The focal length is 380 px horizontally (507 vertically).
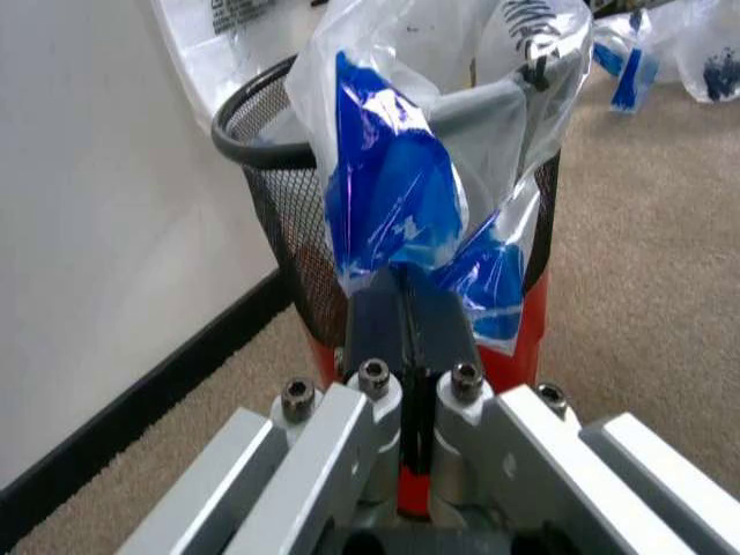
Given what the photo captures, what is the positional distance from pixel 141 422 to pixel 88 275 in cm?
14.6

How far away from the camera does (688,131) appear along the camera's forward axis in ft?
2.049

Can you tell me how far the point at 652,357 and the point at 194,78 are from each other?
480 millimetres

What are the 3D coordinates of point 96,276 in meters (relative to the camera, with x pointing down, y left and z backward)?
(-0.003, 0.286, -0.393)

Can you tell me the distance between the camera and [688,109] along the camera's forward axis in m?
0.668

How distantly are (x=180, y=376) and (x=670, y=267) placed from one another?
1.982 feet

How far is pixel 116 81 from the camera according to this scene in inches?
14.48

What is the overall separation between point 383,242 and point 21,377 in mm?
437

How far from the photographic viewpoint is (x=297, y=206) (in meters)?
0.188

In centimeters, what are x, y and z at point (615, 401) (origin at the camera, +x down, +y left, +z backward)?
(8.6, -23.5, -35.6)

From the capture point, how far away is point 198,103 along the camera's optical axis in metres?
0.334

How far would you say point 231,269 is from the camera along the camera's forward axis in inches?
19.38

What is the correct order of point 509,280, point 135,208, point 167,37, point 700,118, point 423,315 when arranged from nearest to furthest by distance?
point 423,315
point 509,280
point 167,37
point 135,208
point 700,118

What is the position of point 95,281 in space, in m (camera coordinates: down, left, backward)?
(0.001, 0.287, -0.394)

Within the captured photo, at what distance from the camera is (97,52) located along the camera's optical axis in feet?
1.159

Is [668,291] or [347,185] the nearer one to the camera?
[347,185]

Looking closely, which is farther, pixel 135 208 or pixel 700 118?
pixel 700 118

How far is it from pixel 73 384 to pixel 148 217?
155 millimetres

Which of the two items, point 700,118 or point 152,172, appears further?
point 700,118

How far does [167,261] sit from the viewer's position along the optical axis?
1.435ft

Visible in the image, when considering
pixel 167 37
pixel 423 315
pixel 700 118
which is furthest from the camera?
pixel 700 118

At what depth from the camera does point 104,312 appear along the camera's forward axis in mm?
406

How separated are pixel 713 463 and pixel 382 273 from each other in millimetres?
347
